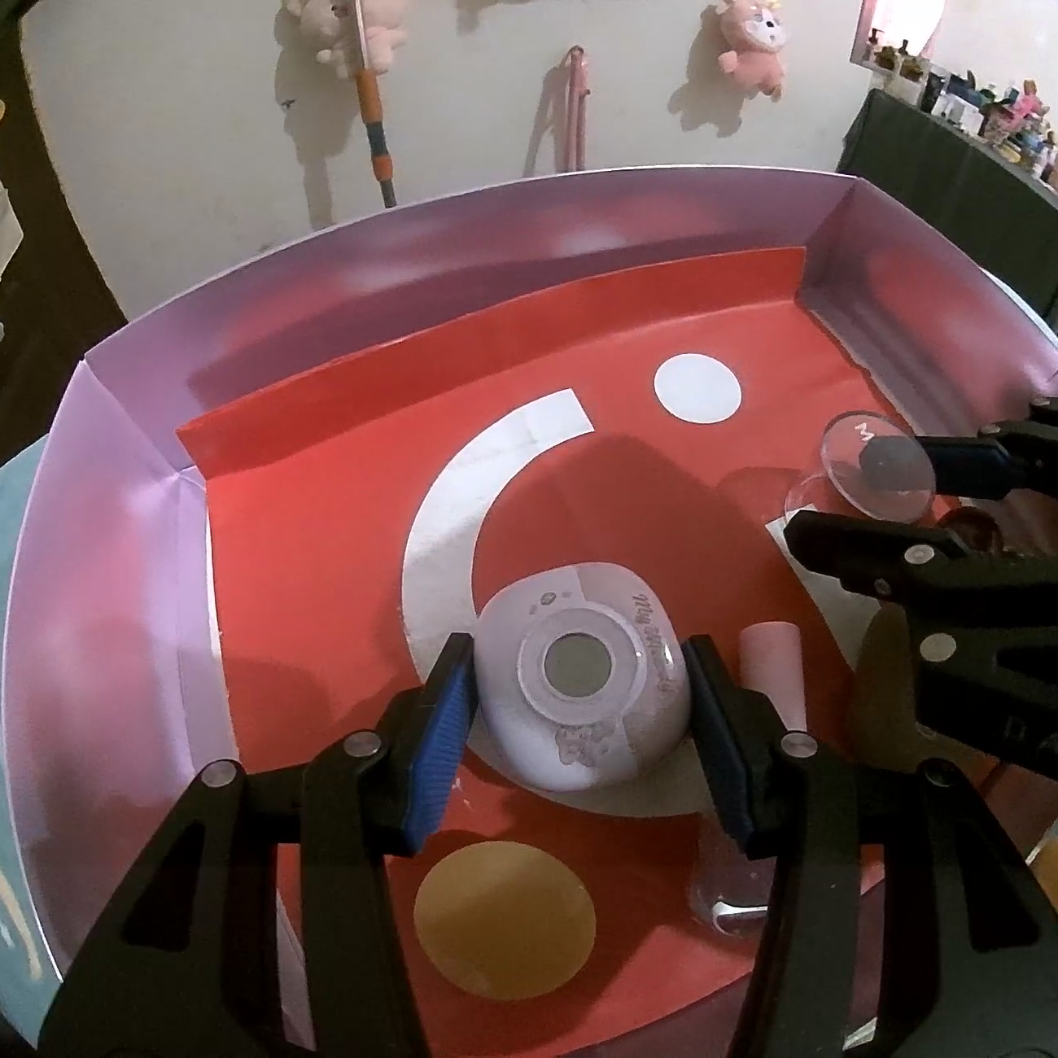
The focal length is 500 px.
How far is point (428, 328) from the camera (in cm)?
14.6
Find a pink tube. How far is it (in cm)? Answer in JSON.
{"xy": [773, 672], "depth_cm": 11.0}
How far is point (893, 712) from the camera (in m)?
0.101
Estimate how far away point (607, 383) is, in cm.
17.1
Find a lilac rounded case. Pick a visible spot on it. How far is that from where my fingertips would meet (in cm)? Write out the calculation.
Where the fingertips would meet: pixel (576, 650), depth: about 13.1 cm
Lilac rounded case: pixel (582, 672), depth: about 9.9 cm
Ahead = object depth - fingertip depth = 9.9 - 13.1 = -3.2 cm
Right of the fingertips: about 0.1 cm
Down from the fingertips: about -0.4 cm
Total distance = sqrt(ahead^2 + right^2 + down^2) = sqrt((-3.2)^2 + 0.1^2 + (-0.4)^2) = 3.2 cm
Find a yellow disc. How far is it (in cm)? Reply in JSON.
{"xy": [504, 920], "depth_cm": 7.7}
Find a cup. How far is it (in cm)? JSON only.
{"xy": [879, 477], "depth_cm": 11.7}
